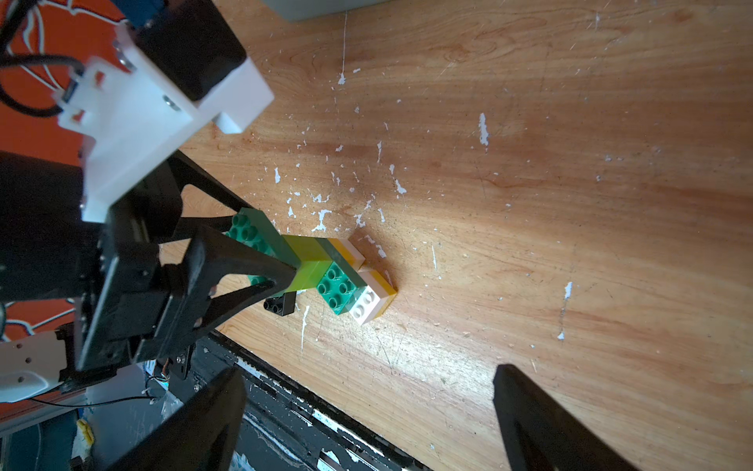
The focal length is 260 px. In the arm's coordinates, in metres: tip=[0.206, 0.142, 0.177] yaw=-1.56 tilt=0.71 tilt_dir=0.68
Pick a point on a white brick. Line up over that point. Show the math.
White brick: at (365, 304)
Going straight down, the gripper lands at: (455, 303)
Offset right in the image ~ -0.070 m
Offset up in the image ~ -0.001 m
Image right, in the arm's axes = (cos(yaw), sin(yaw)) = (cos(-1.56), sin(-1.56)) = (0.011, -1.000)
Image up, in the arm's axes = (-sin(yaw), cos(yaw)) = (1.000, 0.011)
Move = offset right * image right + offset up * image up = -0.070 * (0.011, -1.000) + (-0.001) * (1.000, 0.011) = (-0.002, 0.070) m
Goal = tip + move = (0.206, 0.142) + (-0.002, 0.070) = (0.204, 0.212) m
Distance to move = sqrt((-0.002)**2 + 0.070**2) = 0.070 m
Lined up to begin with (within 0.02 m)? 0.070 >= 0.02, so no
